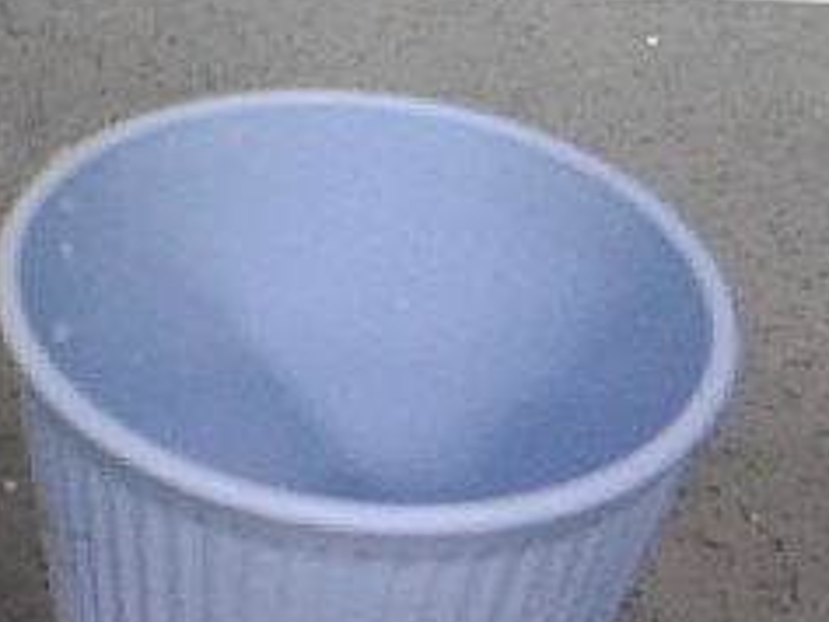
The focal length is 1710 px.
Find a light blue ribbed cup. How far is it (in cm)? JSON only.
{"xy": [383, 368], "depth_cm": 23.4}
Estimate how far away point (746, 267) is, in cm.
39.5
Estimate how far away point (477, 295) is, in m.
0.23
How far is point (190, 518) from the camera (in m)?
0.17
